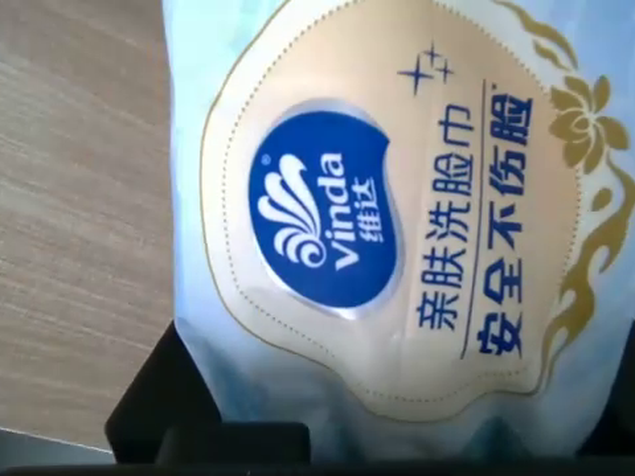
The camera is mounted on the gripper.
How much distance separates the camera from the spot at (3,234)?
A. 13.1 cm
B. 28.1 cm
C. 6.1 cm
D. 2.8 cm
B. 28.1 cm
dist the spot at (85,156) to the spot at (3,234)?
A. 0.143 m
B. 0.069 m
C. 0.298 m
B. 0.069 m
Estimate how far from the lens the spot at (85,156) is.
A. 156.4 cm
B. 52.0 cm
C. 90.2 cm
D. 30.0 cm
D. 30.0 cm
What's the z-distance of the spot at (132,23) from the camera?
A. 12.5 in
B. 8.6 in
A. 12.5 in
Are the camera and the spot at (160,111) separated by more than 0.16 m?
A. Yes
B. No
A. Yes
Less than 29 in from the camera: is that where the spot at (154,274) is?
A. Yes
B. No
A. Yes
